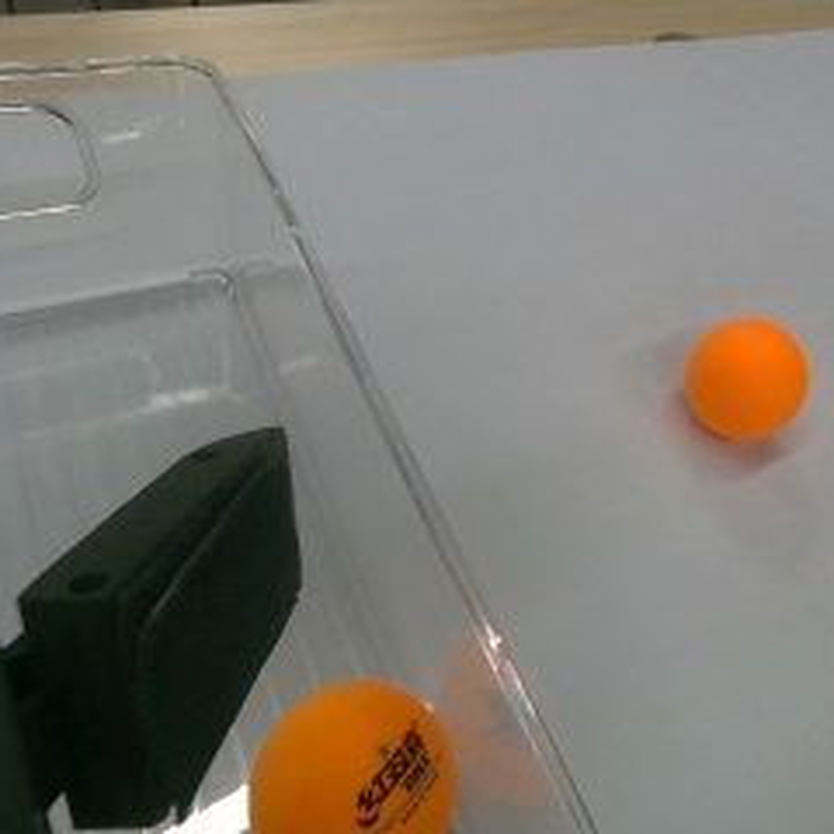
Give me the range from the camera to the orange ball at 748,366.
23.6 cm
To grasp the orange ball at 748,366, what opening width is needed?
3.8 cm
